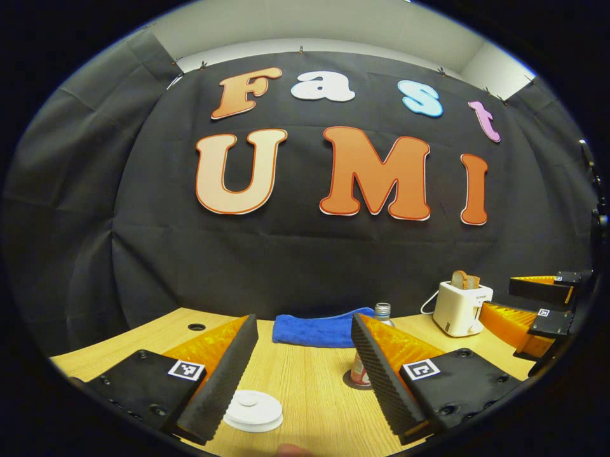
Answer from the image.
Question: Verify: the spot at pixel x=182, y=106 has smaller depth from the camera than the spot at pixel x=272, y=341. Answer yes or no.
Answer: No

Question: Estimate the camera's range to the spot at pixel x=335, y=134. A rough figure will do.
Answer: 57 cm

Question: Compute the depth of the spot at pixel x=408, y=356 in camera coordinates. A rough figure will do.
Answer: 7 cm

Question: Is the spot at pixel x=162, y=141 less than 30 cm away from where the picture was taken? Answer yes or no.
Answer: No

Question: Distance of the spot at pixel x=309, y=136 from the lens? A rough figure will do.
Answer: 58 cm

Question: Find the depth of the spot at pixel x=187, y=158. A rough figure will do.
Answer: 58 cm

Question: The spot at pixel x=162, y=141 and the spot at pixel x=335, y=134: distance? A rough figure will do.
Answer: 62 cm

